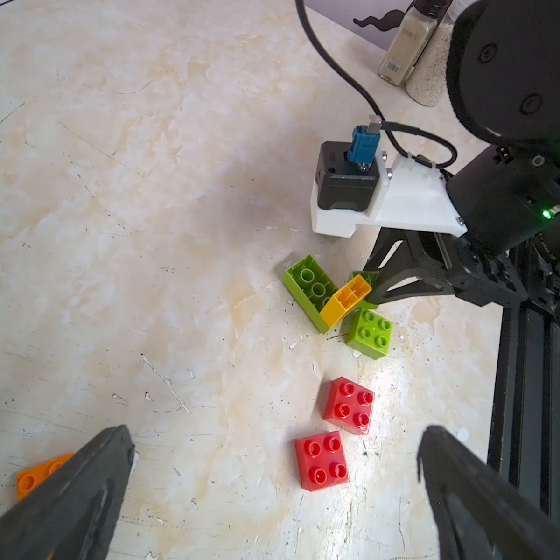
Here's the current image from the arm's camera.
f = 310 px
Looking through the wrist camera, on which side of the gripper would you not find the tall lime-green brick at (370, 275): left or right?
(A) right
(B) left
B
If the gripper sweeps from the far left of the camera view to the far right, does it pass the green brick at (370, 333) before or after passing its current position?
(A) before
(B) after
B
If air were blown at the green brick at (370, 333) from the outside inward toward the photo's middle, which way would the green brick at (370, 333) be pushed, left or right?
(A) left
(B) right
A
